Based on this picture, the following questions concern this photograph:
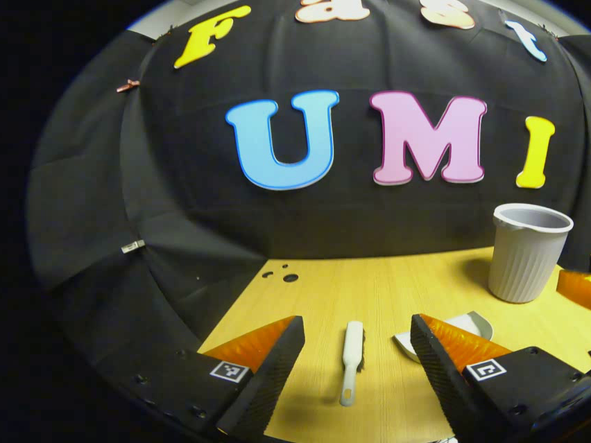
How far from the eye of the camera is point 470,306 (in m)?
0.38

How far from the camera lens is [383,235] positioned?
649 mm

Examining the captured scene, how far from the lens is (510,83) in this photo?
0.28 metres

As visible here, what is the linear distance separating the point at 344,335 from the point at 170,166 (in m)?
0.81

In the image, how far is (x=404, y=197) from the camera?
1.869 ft

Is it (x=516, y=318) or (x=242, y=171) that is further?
(x=242, y=171)

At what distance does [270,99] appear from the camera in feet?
1.71

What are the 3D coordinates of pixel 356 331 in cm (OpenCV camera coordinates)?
(10.8, 24.8, 37.8)

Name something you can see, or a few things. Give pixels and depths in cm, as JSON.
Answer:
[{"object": "wooden desktop", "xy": [365, 292], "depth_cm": 56.0}, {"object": "small white broom", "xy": [352, 358], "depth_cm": 30.5}]

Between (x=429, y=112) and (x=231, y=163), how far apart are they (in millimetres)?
583

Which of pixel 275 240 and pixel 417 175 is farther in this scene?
pixel 275 240

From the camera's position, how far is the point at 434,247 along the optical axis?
62.4 cm

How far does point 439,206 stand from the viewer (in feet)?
1.81

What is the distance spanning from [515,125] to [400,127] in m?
0.39

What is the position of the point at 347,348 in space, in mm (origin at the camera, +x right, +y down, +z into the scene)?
(79, 262, 333)

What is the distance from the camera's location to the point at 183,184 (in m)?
0.72

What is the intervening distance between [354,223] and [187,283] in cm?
64.9

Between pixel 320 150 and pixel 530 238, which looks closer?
pixel 530 238
